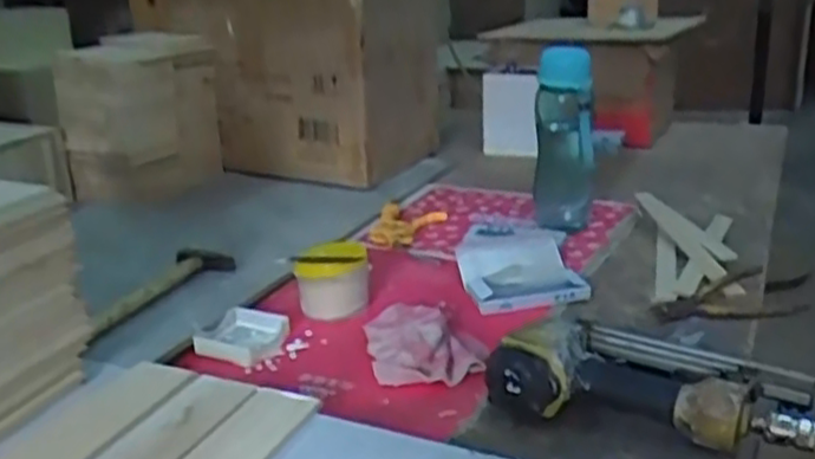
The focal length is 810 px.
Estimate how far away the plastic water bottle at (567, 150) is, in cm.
108.9
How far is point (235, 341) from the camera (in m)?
0.830
